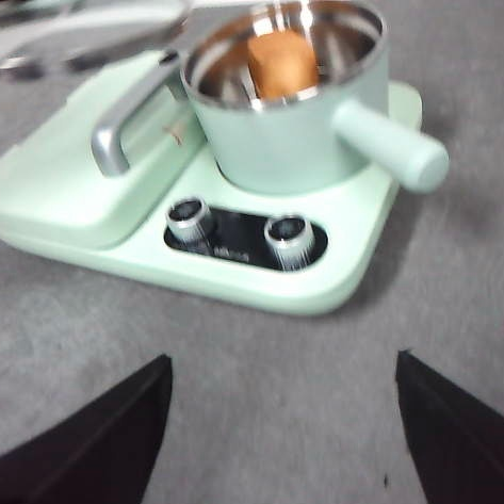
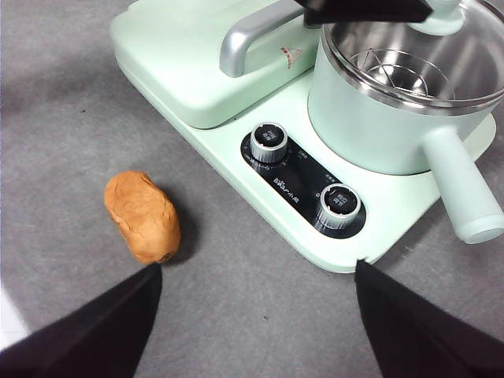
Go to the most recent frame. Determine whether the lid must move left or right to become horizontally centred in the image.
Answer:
left
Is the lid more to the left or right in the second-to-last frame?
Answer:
left
